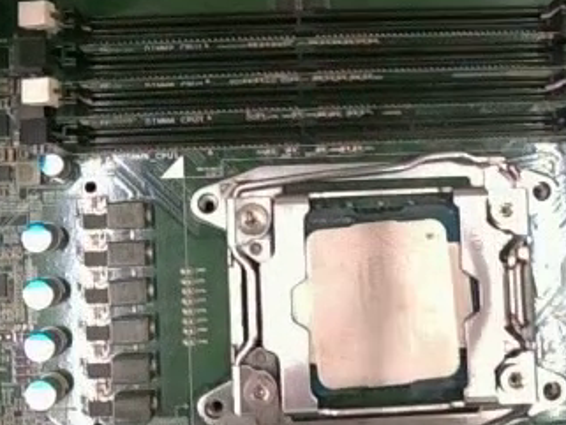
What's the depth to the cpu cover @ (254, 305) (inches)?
7.4
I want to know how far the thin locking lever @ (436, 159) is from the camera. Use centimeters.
19.4
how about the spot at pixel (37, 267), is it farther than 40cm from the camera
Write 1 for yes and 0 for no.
0
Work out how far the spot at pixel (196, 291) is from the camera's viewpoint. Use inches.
7.6
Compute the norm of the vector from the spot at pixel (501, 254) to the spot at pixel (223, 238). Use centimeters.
7.7
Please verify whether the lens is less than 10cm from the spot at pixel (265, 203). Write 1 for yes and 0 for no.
0
